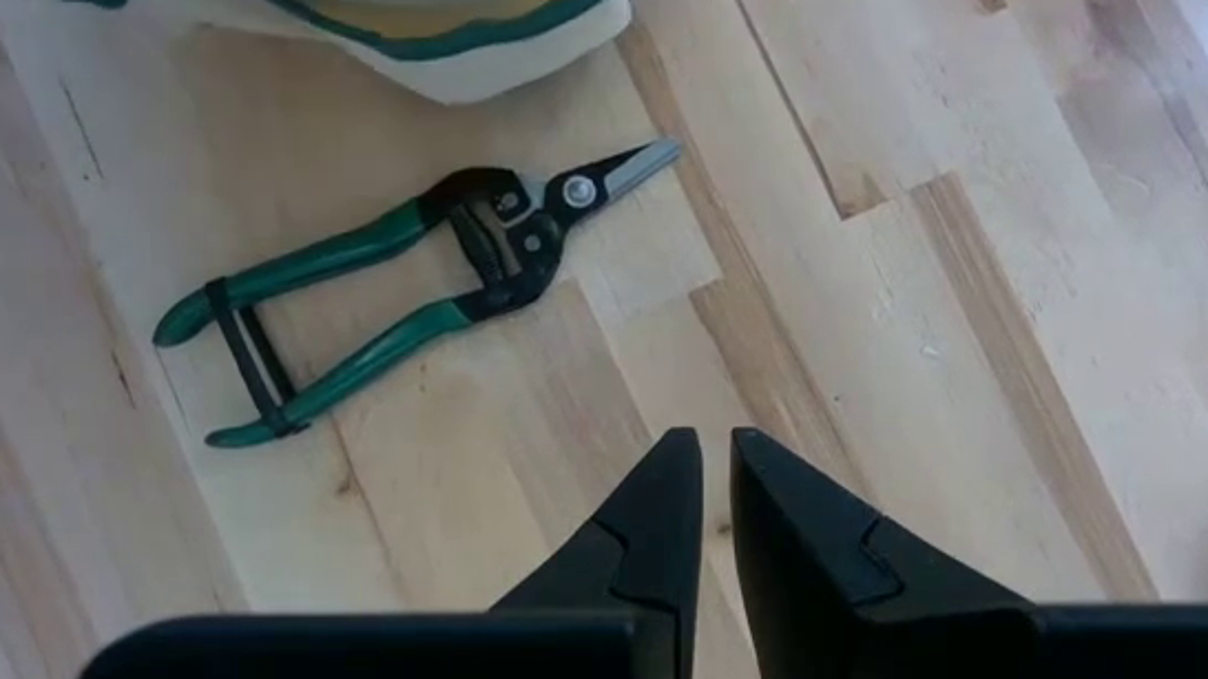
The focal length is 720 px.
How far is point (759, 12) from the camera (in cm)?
24.3
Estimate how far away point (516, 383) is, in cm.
23.0
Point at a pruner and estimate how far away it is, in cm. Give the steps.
Location: (509, 213)
Edges: (237, 365), (668, 140)
Size in pixels = √((668 − 237)² + (365 − 140)²) = 486 px
Actual size ≈ 15.0 cm
Depth = focal length × actual size ÷ size in pixels = 720 × 15.0 ÷ 486 = 22.2 cm
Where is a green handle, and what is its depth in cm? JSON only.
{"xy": [439, 317], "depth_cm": 21.9}
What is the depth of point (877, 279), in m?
0.240
